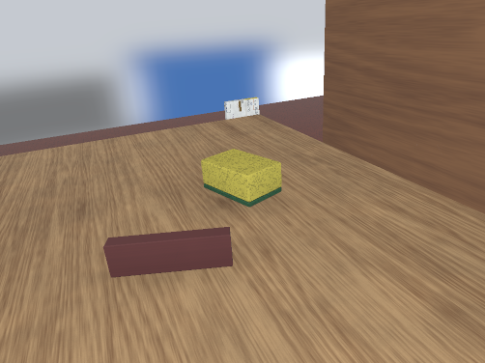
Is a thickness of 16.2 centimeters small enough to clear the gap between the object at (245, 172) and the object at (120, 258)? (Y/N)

N

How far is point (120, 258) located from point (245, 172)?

about 17.3 centimeters

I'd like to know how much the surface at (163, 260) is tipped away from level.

about 90 deg

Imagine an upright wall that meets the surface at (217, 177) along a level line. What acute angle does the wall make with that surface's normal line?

about 90 deg

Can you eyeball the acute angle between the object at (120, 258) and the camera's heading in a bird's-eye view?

about 88 deg

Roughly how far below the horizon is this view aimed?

about 24 deg

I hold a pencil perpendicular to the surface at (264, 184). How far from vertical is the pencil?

about 90 deg

